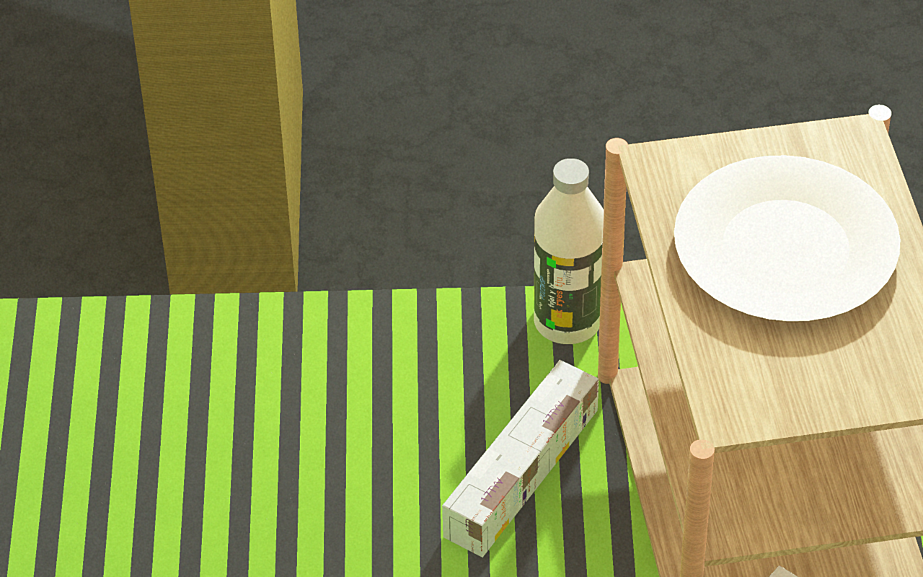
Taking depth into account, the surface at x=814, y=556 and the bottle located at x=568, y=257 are 1.1 ft apart.
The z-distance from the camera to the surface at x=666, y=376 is 7.3 ft.
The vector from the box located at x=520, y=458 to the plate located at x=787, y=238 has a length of 1.1 ft.
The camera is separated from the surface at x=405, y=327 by 8.1 ft.
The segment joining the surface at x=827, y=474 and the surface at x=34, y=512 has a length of 2.2 ft.
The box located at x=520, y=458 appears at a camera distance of 7.6 ft.
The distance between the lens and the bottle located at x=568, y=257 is 7.7 ft.
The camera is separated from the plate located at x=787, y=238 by 7.0 ft.
